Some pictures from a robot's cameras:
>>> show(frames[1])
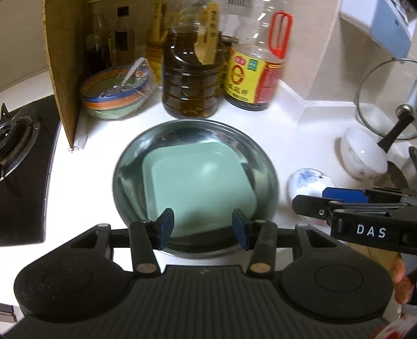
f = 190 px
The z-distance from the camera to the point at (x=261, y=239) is 3.2 inches.
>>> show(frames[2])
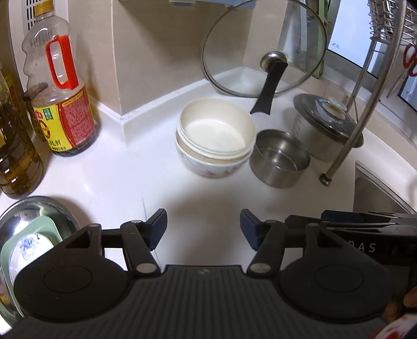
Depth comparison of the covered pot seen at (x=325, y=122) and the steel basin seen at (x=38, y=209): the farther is the covered pot.
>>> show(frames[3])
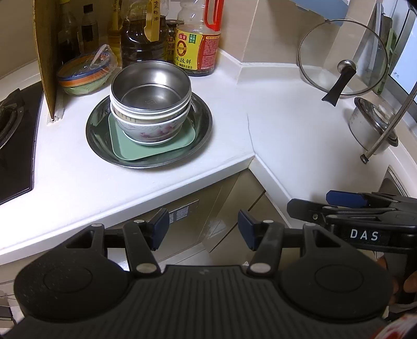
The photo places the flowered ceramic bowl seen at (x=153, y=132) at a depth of 9.9 inches.
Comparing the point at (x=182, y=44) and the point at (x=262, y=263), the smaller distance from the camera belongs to the point at (x=262, y=263).
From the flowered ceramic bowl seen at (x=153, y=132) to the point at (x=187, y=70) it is 11.0 inches.
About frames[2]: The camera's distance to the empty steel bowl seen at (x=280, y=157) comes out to 14.9 inches.
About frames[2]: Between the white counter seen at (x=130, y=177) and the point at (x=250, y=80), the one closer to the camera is the white counter seen at (x=130, y=177).
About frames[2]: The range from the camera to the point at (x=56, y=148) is 11.4 inches.
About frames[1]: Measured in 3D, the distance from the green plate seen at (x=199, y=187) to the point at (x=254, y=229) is 6.6 inches.
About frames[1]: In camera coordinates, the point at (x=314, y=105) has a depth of 14.2 inches.
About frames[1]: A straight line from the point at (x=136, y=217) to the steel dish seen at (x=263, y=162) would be 7.2 inches long.
